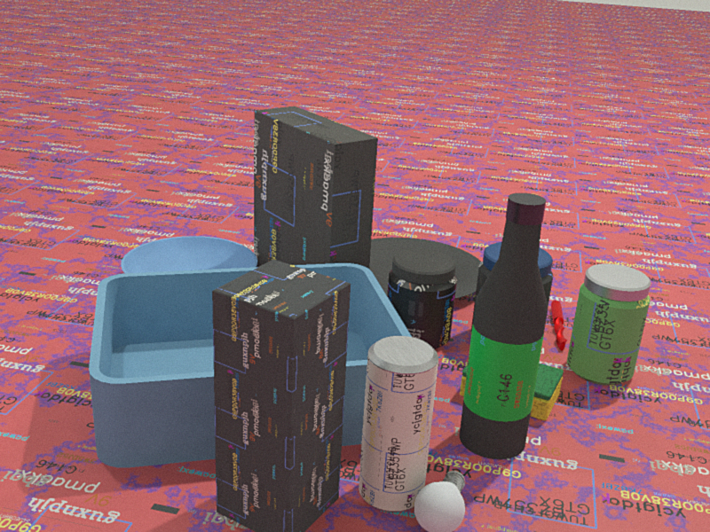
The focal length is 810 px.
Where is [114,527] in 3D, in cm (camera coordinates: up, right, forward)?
(-19.6, -18.1, 61.2)

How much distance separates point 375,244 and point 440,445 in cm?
43.8

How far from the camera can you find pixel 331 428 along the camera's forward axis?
61.0 cm

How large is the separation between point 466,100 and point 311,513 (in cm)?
162.3

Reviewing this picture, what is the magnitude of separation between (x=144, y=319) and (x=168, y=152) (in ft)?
2.421

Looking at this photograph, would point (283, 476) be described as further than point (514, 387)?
No

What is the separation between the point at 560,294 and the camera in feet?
3.392

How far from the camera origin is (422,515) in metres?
0.608

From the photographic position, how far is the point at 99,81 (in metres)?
2.069

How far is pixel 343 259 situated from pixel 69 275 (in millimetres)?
356

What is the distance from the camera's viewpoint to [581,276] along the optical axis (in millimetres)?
1092

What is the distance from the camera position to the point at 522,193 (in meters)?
0.659

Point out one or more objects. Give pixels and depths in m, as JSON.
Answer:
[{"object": "can", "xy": [397, 422], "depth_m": 0.604}, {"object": "box", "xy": [311, 189], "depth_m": 0.898}, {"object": "jar", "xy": [424, 293], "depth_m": 0.847}, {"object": "bulb", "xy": [441, 504], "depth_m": 0.604}]

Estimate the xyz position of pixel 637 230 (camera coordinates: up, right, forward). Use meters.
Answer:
(0.056, 0.441, 1.269)

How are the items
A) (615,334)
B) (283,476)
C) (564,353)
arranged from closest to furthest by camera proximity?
(283,476) → (615,334) → (564,353)

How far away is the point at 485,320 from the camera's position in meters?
0.672

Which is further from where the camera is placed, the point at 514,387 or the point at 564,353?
the point at 564,353

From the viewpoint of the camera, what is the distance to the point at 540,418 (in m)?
0.770
